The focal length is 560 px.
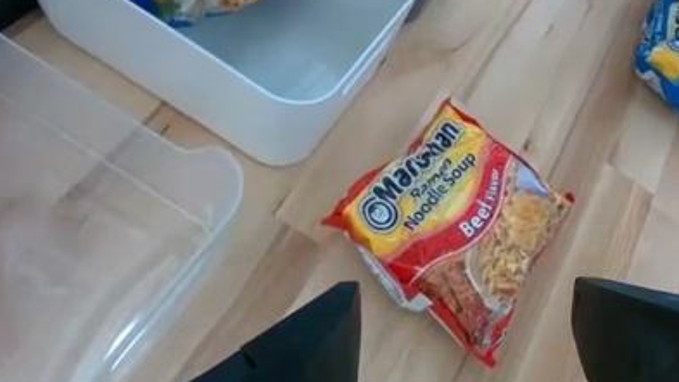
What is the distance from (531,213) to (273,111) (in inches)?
6.37

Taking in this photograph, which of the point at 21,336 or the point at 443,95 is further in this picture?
the point at 443,95

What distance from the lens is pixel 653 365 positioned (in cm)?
7.1

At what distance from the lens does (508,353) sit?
1.042ft

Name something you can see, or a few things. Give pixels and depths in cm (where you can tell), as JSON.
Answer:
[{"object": "red packet", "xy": [451, 230], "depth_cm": 31.3}, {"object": "clear bin", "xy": [47, 239]}]

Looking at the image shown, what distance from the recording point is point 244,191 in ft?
1.097

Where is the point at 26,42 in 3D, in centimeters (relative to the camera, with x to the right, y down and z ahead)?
(-17.8, -8.5, 35.0)

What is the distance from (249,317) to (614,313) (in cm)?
24.2

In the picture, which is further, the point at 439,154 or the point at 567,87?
the point at 567,87

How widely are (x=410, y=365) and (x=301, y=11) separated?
0.248 metres

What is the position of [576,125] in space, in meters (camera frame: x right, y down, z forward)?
(0.179, -0.050, 0.405)

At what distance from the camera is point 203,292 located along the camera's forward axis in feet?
0.999

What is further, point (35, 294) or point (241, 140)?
point (241, 140)

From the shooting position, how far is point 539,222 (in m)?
0.324

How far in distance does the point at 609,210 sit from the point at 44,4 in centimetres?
37.2

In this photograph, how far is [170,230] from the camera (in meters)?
0.316

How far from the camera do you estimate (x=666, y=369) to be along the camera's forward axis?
6.8 cm

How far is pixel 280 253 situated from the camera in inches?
12.66
